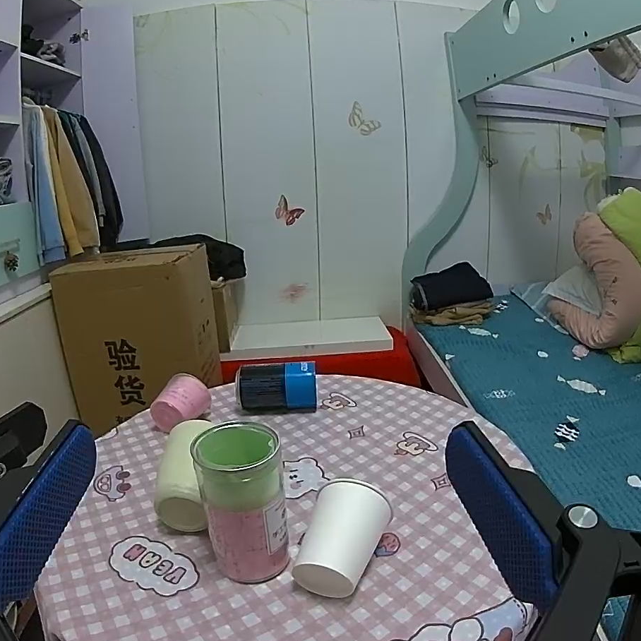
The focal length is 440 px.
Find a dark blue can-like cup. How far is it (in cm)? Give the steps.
Location: (277, 387)
Edge pixels: (236, 390), (316, 385)
Span in the image = √((316 − 236)² + (390 − 385)²) = 80 px
Actual span ≈ 11.1 cm
Distance from the camera = focal length × actual span ÷ span in the image = 440 × 11.1 ÷ 80 = 61.0 cm
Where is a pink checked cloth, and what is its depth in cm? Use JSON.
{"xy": [339, 634], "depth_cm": 26.0}
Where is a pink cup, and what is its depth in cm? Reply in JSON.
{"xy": [181, 402], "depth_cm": 57.0}
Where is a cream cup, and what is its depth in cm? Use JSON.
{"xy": [181, 486], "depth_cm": 37.2}
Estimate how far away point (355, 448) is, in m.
0.509
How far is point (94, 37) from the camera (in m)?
1.570
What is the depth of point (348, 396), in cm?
64.3
